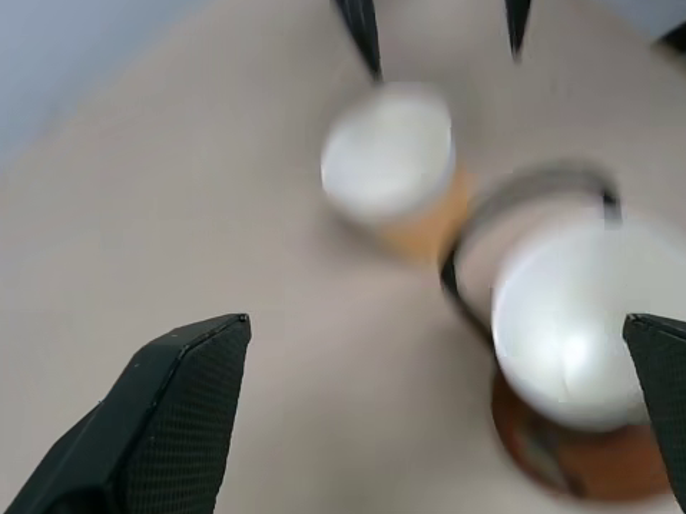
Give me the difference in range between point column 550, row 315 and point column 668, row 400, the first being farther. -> about 4.4 inches
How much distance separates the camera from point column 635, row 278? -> about 7.2 inches
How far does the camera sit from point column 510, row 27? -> about 9.3 inches
